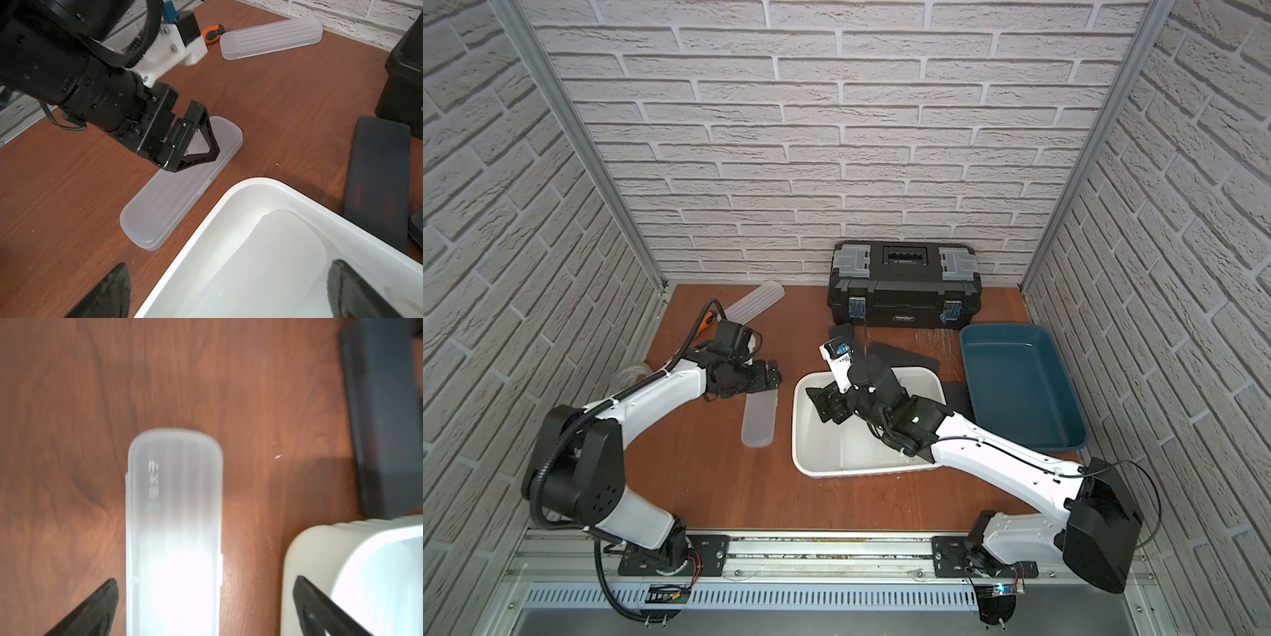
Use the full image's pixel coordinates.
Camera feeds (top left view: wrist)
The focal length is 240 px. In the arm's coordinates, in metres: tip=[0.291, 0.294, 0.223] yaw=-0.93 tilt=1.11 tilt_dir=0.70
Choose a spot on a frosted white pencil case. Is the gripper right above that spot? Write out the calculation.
Frosted white pencil case: at (179, 185)
Where the gripper would land: (252, 309)
Error right in the image ≈ -0.106 m
Error up in the image ≈ 0.148 m
Image right, in the arm's axes = (cos(yaw), sin(yaw)) = (cos(-0.93), sin(-0.93)) = (0.598, -0.802)
Image up, in the arm's axes = (-sin(yaw), cos(yaw)) = (0.802, 0.598)
Move = error right × image right + error up × image up = -0.106 × (0.598, -0.802) + 0.148 × (0.802, 0.598) = (0.055, 0.174) m
New position = tip + move = (0.291, 0.294) + (0.055, 0.174) = (0.346, 0.468) m
Length of the move = √(0.055² + 0.174²) = 0.182 m
Lined up (within 0.02 m)? 0.182 ≥ 0.02, so no
